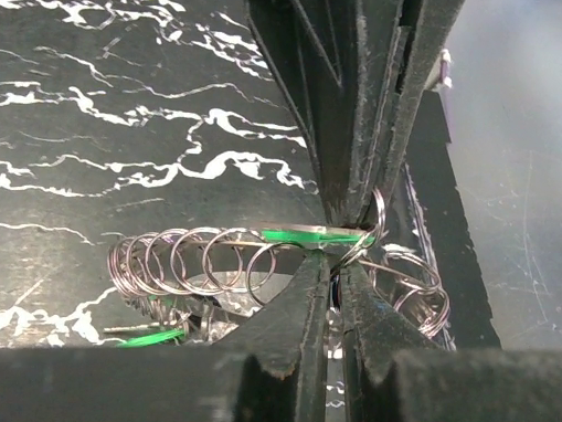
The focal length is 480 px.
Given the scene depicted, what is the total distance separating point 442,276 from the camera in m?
0.399

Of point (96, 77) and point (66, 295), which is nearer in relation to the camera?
point (66, 295)

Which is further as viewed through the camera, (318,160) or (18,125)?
(18,125)

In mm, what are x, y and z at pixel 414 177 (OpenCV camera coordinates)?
(125, -31, 434)

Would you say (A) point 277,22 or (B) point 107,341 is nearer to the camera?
(A) point 277,22

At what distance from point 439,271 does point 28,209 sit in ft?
1.020

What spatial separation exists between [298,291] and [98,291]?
0.242 metres

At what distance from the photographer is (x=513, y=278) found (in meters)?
0.424

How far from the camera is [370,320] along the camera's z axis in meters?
0.088

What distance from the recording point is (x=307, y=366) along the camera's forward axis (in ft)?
0.229

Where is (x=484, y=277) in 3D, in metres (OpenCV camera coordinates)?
(0.184, 0.061, 0.413)

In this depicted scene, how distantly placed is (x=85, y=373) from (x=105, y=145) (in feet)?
1.134

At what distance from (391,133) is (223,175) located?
26.6 cm

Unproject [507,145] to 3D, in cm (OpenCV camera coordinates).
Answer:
(25.0, -7.3, 49.9)

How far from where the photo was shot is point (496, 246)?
0.434m

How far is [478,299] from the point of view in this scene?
40.0 centimetres

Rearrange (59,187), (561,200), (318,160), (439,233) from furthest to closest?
(561,200), (439,233), (59,187), (318,160)

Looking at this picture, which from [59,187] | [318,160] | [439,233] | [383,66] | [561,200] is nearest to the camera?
[383,66]

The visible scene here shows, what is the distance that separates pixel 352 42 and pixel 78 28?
0.343 m

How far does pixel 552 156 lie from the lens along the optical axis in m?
0.519

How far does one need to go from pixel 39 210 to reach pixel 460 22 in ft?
1.644

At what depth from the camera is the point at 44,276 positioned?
310mm

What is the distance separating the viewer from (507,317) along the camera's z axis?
15.90 inches
